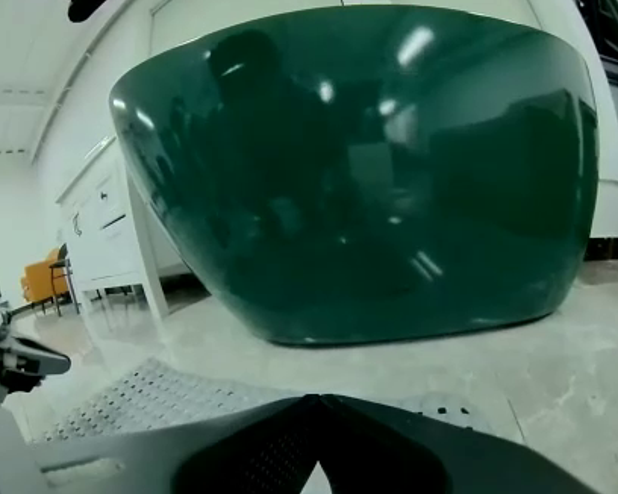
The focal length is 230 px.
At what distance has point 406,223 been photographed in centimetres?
29.4

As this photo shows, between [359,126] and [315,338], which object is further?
[315,338]

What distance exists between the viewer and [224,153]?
32.1 centimetres

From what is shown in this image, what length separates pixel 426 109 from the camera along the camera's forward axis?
0.25 m

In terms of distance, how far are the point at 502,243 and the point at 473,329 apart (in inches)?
7.14

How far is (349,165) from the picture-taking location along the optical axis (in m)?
0.29

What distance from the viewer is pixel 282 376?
340 millimetres

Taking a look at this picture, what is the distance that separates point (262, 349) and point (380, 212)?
1.165 ft

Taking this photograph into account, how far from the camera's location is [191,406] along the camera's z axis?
282 millimetres

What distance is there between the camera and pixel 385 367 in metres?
0.31

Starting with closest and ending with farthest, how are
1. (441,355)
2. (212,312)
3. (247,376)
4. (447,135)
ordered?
(447,135), (441,355), (247,376), (212,312)

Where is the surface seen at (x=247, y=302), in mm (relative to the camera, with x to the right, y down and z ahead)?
(-116, 102, 415)

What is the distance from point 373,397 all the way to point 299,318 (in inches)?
7.35

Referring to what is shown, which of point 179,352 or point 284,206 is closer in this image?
point 284,206

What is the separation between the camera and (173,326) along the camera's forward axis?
678mm

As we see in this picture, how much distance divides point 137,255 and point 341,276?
0.85 metres

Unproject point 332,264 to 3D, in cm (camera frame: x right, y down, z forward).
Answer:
(3.5, 2.5, 33.8)

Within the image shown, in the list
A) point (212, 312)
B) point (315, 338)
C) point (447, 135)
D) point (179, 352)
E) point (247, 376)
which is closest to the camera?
point (447, 135)

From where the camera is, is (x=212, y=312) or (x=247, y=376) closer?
(x=247, y=376)

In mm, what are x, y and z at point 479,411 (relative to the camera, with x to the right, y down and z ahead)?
(197, 184, 179)

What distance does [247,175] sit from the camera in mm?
325

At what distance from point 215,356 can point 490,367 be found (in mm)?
510

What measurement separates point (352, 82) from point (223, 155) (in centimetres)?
19.9
